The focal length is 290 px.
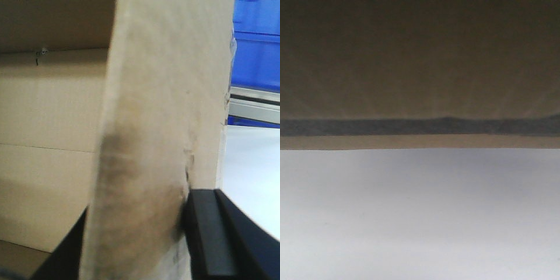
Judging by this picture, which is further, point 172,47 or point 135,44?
point 172,47

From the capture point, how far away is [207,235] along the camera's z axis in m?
0.083

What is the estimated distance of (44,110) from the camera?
15.35 inches

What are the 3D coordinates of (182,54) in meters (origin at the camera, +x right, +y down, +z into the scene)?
(0.015, -0.029, 0.098)

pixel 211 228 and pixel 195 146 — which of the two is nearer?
pixel 211 228

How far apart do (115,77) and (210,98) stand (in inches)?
3.80

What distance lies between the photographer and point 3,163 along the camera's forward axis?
41.1 cm

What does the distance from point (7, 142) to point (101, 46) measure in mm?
188

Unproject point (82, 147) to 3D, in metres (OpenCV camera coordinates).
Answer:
(-0.071, 0.009, 0.364)

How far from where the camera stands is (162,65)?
0.271ft

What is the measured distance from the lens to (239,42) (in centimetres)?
73.1

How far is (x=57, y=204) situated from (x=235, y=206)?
0.312 metres

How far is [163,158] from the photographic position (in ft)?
0.283

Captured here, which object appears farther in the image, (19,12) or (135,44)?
(19,12)

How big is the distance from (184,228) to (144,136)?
0.148ft

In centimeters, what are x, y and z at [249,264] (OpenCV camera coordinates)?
(2.5, 2.8, 6.6)

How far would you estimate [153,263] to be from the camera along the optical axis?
0.273 feet

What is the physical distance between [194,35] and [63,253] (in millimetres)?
85

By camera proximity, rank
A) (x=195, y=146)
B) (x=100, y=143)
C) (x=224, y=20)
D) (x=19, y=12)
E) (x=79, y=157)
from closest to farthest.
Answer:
1. (x=100, y=143)
2. (x=195, y=146)
3. (x=224, y=20)
4. (x=19, y=12)
5. (x=79, y=157)

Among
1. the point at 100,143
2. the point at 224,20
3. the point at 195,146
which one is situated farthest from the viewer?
the point at 224,20

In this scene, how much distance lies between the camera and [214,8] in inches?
5.18

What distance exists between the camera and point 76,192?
1.197ft

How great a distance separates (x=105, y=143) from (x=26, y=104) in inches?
14.77
